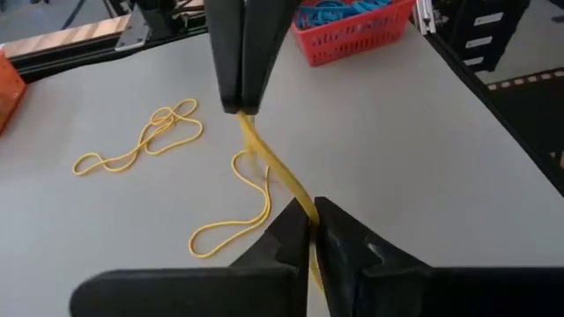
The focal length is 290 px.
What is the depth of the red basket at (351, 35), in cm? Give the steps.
Actual size ≈ 13.6 cm
Opposite edges: (299, 44), (406, 21)
Size in pixels = √((406 - 299)² + (44 - 21)²) = 109 px
Depth = focal length × actual size / size in pixels = 290 × 13.6 / 109 = 36.2 cm
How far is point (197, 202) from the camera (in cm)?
27.6
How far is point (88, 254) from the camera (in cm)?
26.0
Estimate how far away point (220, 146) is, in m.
0.315
